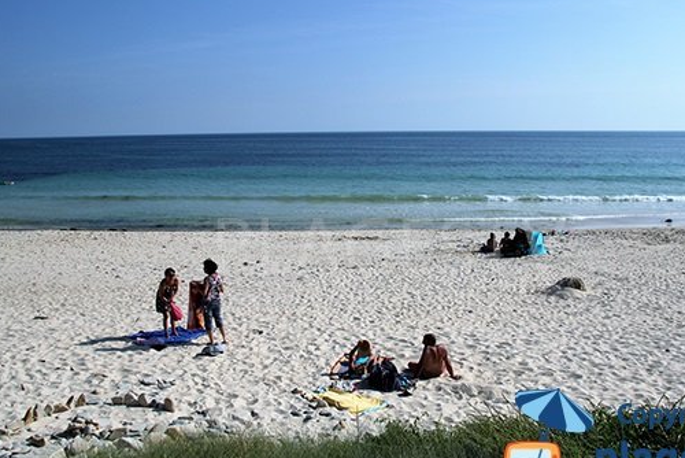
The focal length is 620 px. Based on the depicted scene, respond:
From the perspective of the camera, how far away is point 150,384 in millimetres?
8225

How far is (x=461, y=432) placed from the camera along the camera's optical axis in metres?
5.18

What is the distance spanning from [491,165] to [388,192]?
1053 inches

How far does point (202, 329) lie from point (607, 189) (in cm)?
3672

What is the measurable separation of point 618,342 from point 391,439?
6077 millimetres

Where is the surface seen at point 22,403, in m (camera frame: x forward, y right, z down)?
(7.61, -3.82, 2.09)

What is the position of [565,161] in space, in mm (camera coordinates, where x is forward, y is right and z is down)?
(68179, 24546, -7476)

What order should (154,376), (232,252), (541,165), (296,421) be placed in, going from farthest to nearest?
1. (541,165)
2. (232,252)
3. (154,376)
4. (296,421)

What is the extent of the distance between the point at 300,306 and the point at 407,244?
8.89m

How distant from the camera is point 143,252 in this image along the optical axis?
19.7 m

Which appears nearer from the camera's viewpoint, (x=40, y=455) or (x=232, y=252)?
(x=40, y=455)

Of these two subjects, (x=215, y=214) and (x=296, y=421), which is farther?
(x=215, y=214)

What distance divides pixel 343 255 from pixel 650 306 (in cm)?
905

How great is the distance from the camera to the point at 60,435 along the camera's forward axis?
250 inches

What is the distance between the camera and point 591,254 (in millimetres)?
18513

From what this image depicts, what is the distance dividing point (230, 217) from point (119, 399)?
2276cm

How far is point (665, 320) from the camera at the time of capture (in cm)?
1122

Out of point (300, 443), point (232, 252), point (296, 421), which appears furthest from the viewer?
point (232, 252)

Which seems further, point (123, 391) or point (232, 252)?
point (232, 252)

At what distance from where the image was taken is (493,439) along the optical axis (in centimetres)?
489

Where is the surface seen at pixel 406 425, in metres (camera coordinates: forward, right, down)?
(6.08, 0.62, 1.91)

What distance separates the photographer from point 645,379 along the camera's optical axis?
8253 millimetres

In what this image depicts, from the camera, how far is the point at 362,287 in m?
14.4
